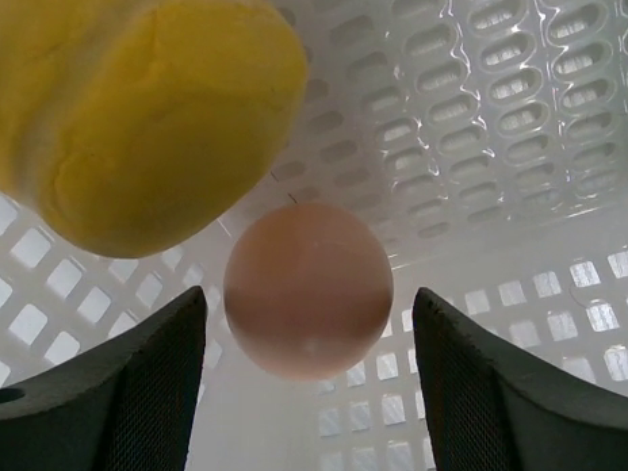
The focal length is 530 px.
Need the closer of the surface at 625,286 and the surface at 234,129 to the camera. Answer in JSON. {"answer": "surface at 234,129"}
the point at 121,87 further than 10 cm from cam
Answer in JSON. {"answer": false}
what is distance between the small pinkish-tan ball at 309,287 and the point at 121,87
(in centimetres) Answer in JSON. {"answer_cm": 6.0}
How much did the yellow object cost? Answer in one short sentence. I can't tell its price from the photo.
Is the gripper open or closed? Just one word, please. Open
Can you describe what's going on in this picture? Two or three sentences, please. Two dark gripper fingers reach into a white plastic basket or bin with rows of holes in its surfaces. A smooth, round pinkish-tan object sits between and just beyond the fingertips. A larger, rounded yellow object with a paler band lies at the upper left.
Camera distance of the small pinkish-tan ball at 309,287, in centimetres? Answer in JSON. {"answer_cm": 12.0}
